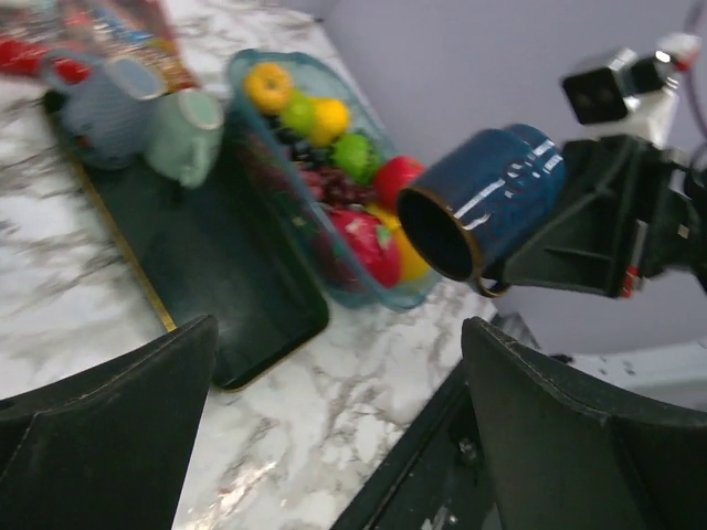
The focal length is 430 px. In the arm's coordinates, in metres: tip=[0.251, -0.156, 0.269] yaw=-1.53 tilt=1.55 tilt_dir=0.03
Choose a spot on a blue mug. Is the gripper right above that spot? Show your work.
Blue mug: at (467, 212)
Where the gripper would land: (106, 467)
Offset right in the image ≈ 0.057 m
Offset up in the image ≈ 0.075 m
Image right, in the arm's axes = (cos(yaw), sin(yaw)) = (cos(-1.53), sin(-1.53)) = (0.041, -0.999)
Image up, in the arm's axes = (-sin(yaw), cos(yaw)) = (0.999, 0.041)
Move = offset right * image right + offset up * image up = 0.057 * (0.041, -0.999) + 0.075 * (0.999, 0.041) = (0.077, -0.054) m
Goal = tip + move = (0.251, -0.156) + (0.077, -0.054) = (0.328, -0.210) m
Distance to move = sqrt(0.077^2 + (-0.054)^2) = 0.094 m
Lined up (within 0.02 m)? 0.094 >= 0.02, so no
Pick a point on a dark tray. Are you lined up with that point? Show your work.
Dark tray: at (207, 248)
Where the gripper would land: (106, 467)
Offset right in the image ≈ 0.024 m
Offset up in the image ≈ 0.211 m
Image right, in the arm's axes = (cos(yaw), sin(yaw)) = (cos(-1.53), sin(-1.53)) = (0.041, -0.999)
Image up, in the arm's axes = (-sin(yaw), cos(yaw)) = (0.999, 0.041)
Move = offset right * image right + offset up * image up = 0.024 * (0.041, -0.999) + 0.211 * (0.999, 0.041) = (0.212, -0.015) m
Goal = tip + move = (0.251, -0.156) + (0.212, -0.015) = (0.463, -0.171) m
Distance to move = sqrt(0.212^2 + (-0.015)^2) = 0.213 m
Lined up (within 0.02 m)? 0.213 >= 0.02, so no
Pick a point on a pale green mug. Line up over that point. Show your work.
Pale green mug: at (188, 124)
Where the gripper would land: (106, 467)
Offset right in the image ≈ -0.045 m, ignoring height (the point only appears right of the landing spot because of the viewpoint)
Offset up in the image ≈ 0.294 m
Image right, in the arm's axes = (cos(yaw), sin(yaw)) = (cos(-1.53), sin(-1.53)) = (0.041, -0.999)
Image up, in the arm's axes = (-sin(yaw), cos(yaw)) = (0.999, 0.041)
Move = offset right * image right + offset up * image up = -0.045 * (0.041, -0.999) + 0.294 * (0.999, 0.041) = (0.292, 0.057) m
Goal = tip + move = (0.251, -0.156) + (0.292, 0.057) = (0.543, -0.099) m
Distance to move = sqrt(0.292^2 + 0.057^2) = 0.298 m
Lined up to begin with (within 0.02 m)? 0.298 >= 0.02, so no
